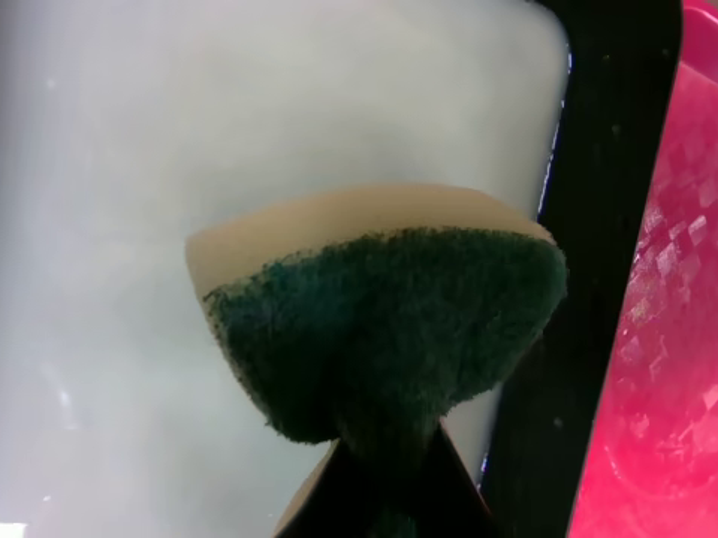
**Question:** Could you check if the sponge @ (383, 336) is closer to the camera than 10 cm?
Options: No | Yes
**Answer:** Yes

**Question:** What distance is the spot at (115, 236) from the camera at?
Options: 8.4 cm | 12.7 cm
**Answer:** 12.7 cm

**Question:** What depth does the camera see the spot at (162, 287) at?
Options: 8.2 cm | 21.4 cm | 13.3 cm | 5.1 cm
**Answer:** 13.3 cm

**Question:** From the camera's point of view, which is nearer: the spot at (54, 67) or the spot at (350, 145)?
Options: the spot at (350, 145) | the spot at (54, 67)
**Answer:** the spot at (54, 67)

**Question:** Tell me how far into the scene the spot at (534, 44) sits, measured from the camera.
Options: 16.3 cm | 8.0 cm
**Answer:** 16.3 cm

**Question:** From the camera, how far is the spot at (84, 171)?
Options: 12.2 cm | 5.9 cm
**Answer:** 12.2 cm

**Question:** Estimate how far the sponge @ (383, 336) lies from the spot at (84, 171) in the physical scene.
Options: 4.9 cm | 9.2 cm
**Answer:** 9.2 cm

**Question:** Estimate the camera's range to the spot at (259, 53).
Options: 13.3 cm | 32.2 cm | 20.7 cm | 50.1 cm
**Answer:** 13.3 cm

